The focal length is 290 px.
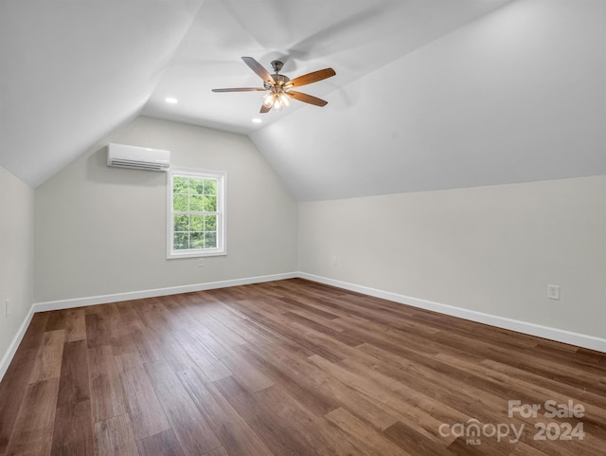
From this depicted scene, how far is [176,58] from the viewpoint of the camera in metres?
2.80

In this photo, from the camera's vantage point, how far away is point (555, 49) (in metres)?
2.15

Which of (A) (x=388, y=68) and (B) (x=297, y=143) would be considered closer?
(A) (x=388, y=68)

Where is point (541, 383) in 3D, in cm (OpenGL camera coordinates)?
(169, -110, -209)

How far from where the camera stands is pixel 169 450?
1462 mm

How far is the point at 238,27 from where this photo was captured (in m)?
2.38

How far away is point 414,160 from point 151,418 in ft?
11.8

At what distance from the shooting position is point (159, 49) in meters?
2.25

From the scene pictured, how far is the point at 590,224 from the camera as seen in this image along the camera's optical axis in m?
2.67

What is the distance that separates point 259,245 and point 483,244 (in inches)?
144

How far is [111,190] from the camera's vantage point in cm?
416

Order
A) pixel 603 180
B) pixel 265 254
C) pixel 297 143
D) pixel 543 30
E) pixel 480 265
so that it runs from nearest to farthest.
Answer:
1. pixel 543 30
2. pixel 603 180
3. pixel 480 265
4. pixel 297 143
5. pixel 265 254

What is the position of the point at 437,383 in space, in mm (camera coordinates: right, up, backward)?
(956, -1100, -2088)

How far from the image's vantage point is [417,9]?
214 centimetres

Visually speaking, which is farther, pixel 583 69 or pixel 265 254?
pixel 265 254

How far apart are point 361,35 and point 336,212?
3.13 meters

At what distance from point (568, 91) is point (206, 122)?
4.40 meters

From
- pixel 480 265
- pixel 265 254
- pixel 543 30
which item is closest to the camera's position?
pixel 543 30

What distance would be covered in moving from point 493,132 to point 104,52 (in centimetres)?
321

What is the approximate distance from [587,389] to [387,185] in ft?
9.65

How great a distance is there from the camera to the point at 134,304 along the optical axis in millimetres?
4055

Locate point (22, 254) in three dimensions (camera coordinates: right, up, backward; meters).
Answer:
(-2.81, -0.27, -2.95)
